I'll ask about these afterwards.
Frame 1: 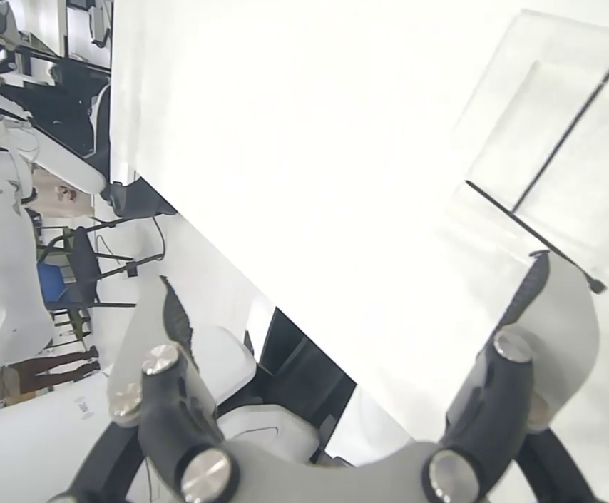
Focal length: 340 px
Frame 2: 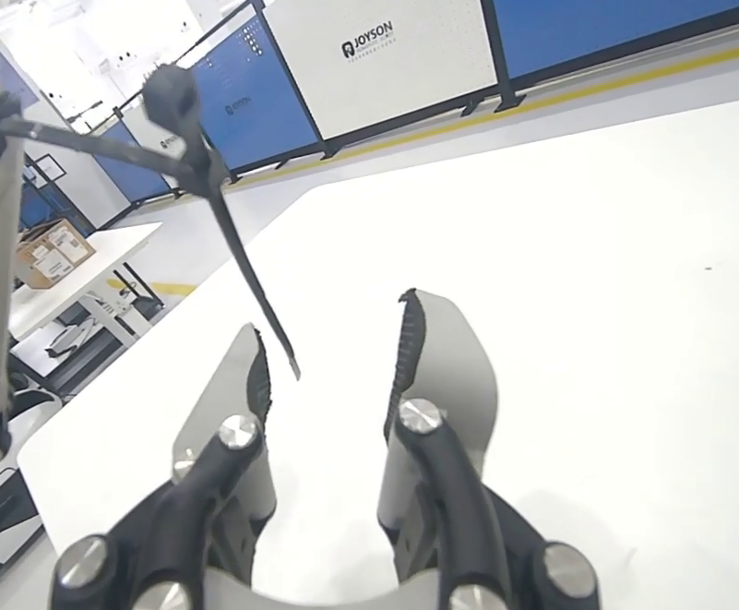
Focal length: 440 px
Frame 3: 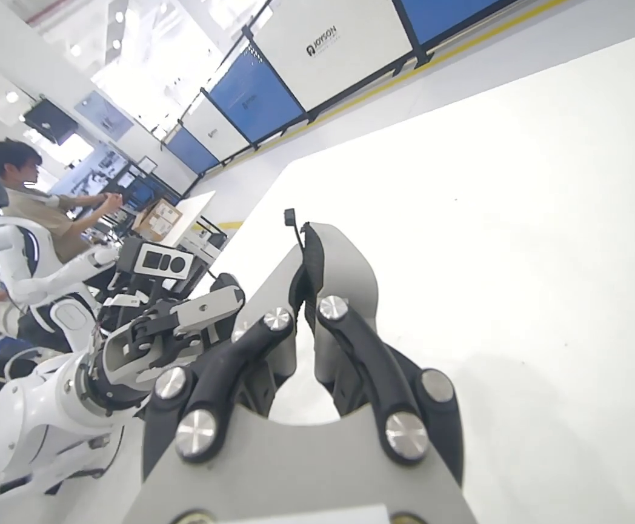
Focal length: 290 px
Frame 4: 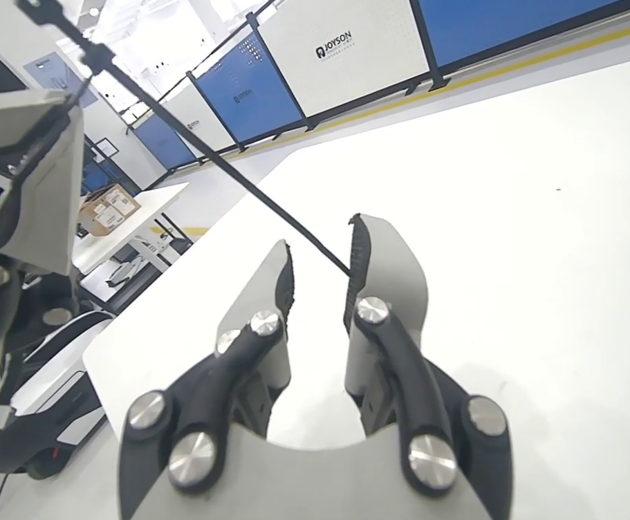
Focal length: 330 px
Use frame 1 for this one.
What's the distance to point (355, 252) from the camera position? 26.1cm
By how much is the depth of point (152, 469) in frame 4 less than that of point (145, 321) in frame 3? 13.6cm
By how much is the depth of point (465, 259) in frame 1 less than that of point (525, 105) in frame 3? 13.7cm
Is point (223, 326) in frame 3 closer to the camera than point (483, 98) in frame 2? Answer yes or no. Yes
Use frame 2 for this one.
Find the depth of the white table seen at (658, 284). 26.5cm
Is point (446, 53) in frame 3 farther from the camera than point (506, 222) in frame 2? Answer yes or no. Yes
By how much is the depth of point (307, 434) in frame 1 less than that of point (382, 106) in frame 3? 120.7cm
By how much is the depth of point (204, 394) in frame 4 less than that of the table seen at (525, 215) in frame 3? 18.9cm
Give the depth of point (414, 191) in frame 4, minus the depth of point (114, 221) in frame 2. -392.5cm
